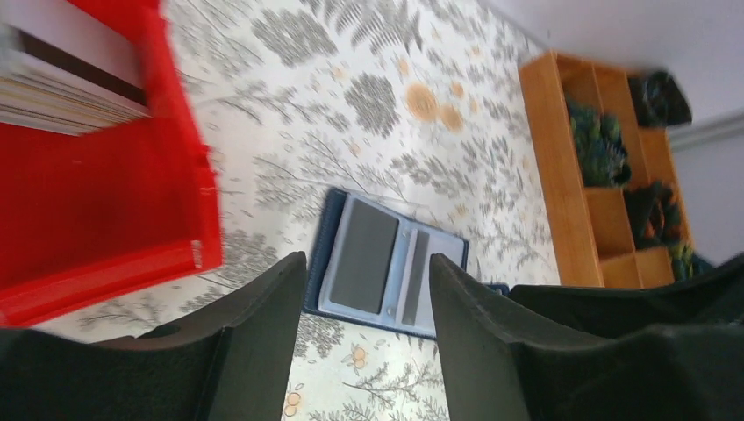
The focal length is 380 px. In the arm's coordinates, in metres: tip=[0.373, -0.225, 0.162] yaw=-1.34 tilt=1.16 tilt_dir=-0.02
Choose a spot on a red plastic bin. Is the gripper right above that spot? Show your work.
Red plastic bin: at (110, 217)
Spot straight below the gripper: (264, 279)
Error right in the picture ~ -0.100 m
Error up in the picture ~ 0.036 m
Picture right, in the arm's axes = (cos(yaw), sin(yaw)) = (cos(-1.34), sin(-1.34)) = (0.229, -0.973)
Picture up, in the arm's axes = (-sin(yaw), cos(yaw)) = (0.973, 0.229)
Move = error right * picture right + error up * picture up = -0.100 * (0.229, -0.973) + 0.036 * (0.973, 0.229) = (0.012, 0.106) m
Target = tip + move = (0.373, -0.225) + (0.012, 0.106) = (0.385, -0.119) m
Distance to move = sqrt(0.012**2 + 0.106**2) = 0.107 m
Lined up (within 0.02 m)? 0.107 >= 0.02, so no
